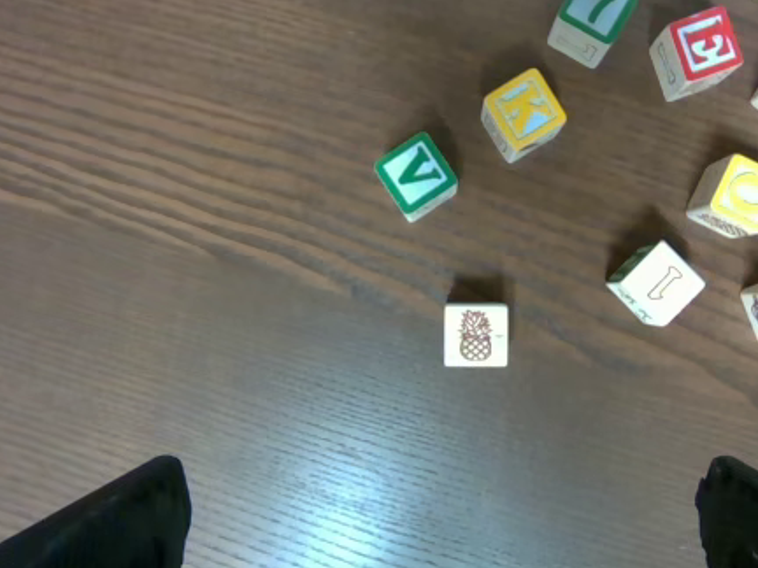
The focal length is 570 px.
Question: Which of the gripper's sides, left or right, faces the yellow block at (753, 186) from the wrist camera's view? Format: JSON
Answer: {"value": "right"}

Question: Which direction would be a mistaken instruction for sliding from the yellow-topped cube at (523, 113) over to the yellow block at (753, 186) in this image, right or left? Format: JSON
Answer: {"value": "left"}

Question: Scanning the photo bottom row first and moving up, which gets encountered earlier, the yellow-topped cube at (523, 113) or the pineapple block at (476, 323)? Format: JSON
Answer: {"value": "the pineapple block"}

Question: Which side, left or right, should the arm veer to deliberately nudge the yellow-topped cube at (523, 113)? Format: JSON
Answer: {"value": "right"}

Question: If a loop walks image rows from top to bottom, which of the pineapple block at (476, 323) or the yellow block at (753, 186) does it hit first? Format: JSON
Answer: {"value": "the yellow block"}

